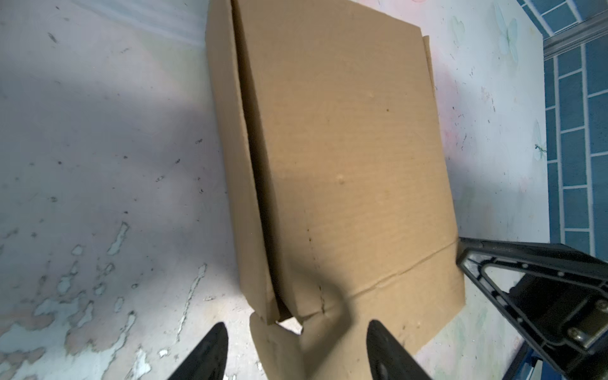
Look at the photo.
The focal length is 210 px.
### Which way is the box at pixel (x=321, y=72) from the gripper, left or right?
right

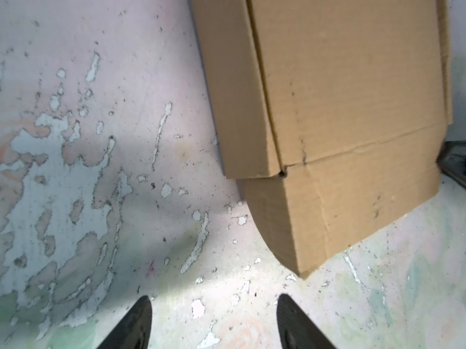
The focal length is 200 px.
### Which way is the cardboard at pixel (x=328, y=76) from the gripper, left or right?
right

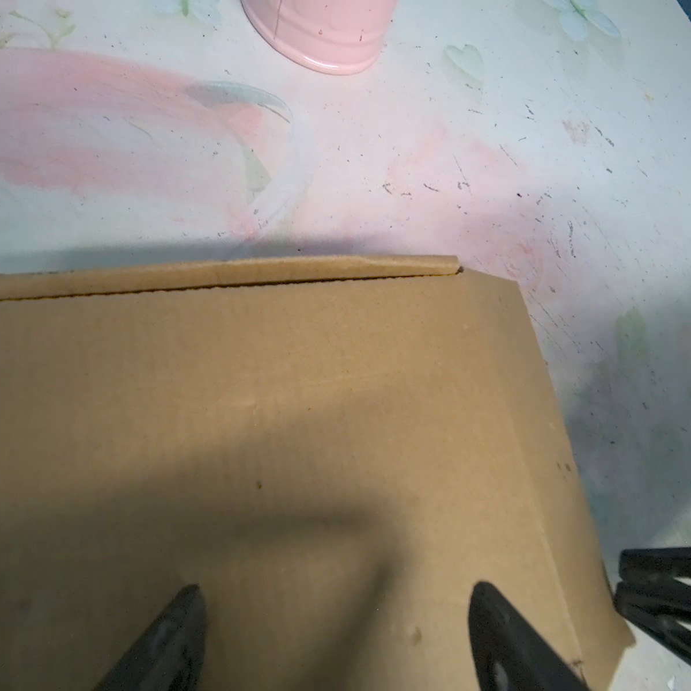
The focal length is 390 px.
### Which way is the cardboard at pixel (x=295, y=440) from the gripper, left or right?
left

